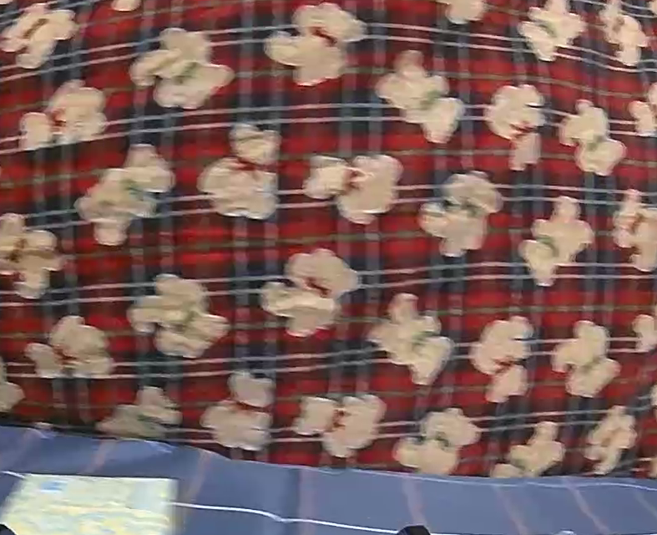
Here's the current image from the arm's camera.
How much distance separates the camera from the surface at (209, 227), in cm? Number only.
40.5
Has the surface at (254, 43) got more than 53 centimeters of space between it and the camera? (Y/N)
N
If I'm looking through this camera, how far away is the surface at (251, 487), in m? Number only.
0.373
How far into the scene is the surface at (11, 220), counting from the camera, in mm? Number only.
380
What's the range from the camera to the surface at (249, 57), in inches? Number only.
15.5
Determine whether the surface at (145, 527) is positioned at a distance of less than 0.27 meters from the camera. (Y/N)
Y
